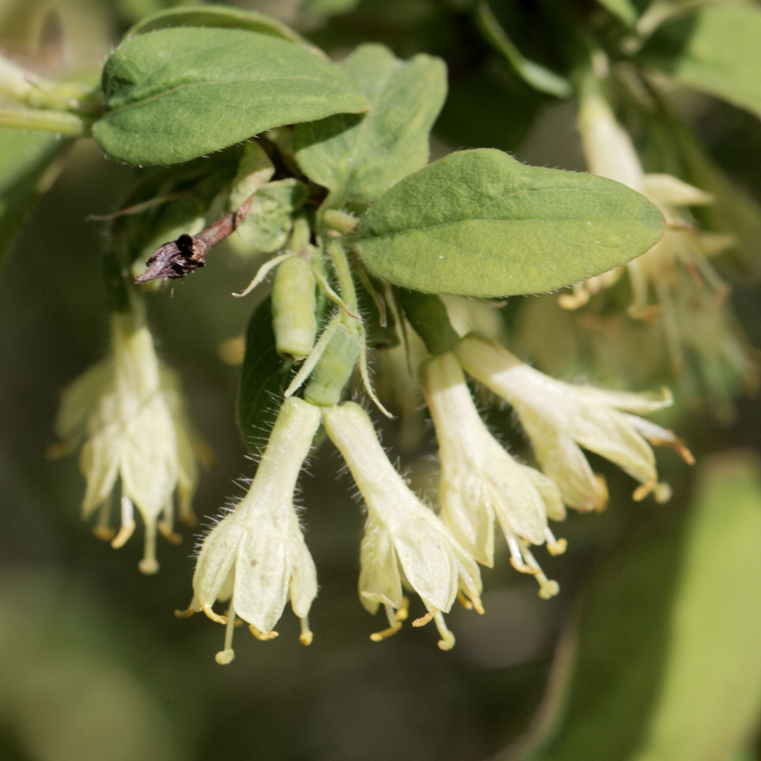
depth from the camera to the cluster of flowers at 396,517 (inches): 3.1
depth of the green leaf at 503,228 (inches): 2.8
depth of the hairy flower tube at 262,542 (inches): 3.0
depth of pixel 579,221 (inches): 2.8
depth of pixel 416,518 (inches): 3.1
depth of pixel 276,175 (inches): 3.2
